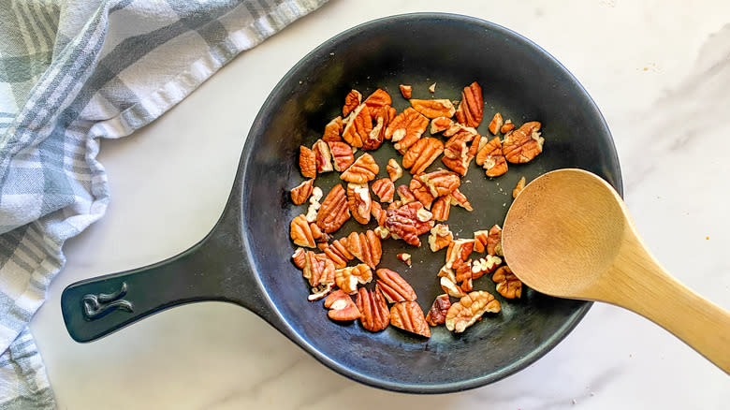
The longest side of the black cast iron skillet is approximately 32.7cm.
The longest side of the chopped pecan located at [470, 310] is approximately 3.2cm.
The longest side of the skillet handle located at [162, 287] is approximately 10.1cm.
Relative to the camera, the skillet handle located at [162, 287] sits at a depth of 42.0cm.
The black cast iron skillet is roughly 21.3cm across.
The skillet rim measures 20.7cm across.
